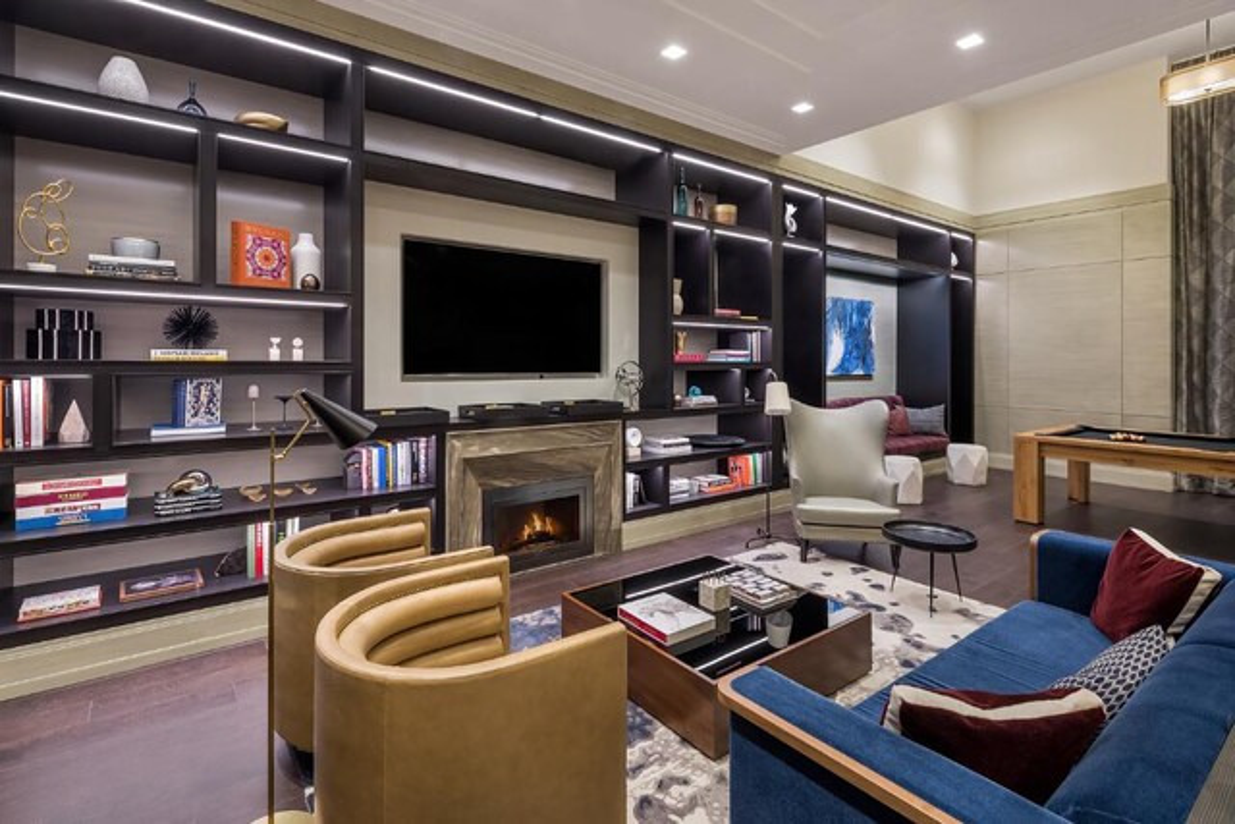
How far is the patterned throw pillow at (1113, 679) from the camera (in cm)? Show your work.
Endpoints: (1051, 687), (1174, 640)
Real size ~ 31.0 cm
Size in the image = sqrt((1174 - 1051)**2 + (687 - 640)**2) = 132 px
Focal length ~ 610 px
Distance from the camera = focal length * real size / size in the image = 610 * 31.0 / 132 = 143.3 cm
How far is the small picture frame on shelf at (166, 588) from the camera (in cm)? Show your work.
Endpoints: (118, 592), (203, 578)
Real size ~ 40.5 cm
Size in the image = sqrt((203 - 118)**2 + (592 - 578)**2) = 86 px
Distance from the camera = focal length * real size / size in the image = 610 * 40.5 / 86 = 287.3 cm
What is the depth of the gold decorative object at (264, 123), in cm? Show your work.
Endpoints: (236, 116), (288, 126)
Real size ~ 26.2 cm
Size in the image = sqrt((288 - 236)**2 + (126 - 116)**2) = 53 px
Distance from the camera = focal length * real size / size in the image = 610 * 26.2 / 53 = 301.5 cm
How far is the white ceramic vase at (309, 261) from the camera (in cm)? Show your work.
Endpoints: (307, 232), (306, 291)
Real size ~ 31.3 cm
Size in the image = sqrt((307 - 306)**2 + (291 - 232)**2) = 59 px
Distance from the camera = focal length * real size / size in the image = 610 * 31.3 / 59 = 323.6 cm
